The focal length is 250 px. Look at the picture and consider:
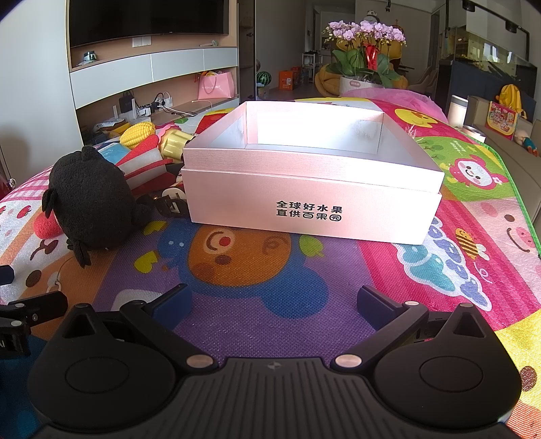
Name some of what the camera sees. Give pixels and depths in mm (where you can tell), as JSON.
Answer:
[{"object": "TV", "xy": [145, 20]}, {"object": "black plush", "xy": [89, 206], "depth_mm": 147}, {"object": "corn", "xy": [137, 133], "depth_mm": 268}]

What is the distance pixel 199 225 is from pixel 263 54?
380.5 cm

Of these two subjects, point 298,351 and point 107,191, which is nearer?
point 298,351

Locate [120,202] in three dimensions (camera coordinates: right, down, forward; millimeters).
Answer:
(-118, -20, 168)

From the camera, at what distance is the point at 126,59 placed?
3.221ft

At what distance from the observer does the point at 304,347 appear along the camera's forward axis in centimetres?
12.6

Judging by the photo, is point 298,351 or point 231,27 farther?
point 231,27

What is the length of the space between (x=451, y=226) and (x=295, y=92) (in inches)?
153.28

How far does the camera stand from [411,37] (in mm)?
3349

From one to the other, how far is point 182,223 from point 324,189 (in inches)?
4.85

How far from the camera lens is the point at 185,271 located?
0.169m

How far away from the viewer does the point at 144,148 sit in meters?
0.233

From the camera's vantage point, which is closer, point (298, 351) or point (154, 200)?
point (298, 351)

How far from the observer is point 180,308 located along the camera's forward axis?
0.351 ft

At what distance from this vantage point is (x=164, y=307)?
0.094 m

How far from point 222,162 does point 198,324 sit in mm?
109

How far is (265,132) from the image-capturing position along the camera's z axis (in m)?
0.333

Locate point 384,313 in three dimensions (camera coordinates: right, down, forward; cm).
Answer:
(4.7, 3.7, 9.7)
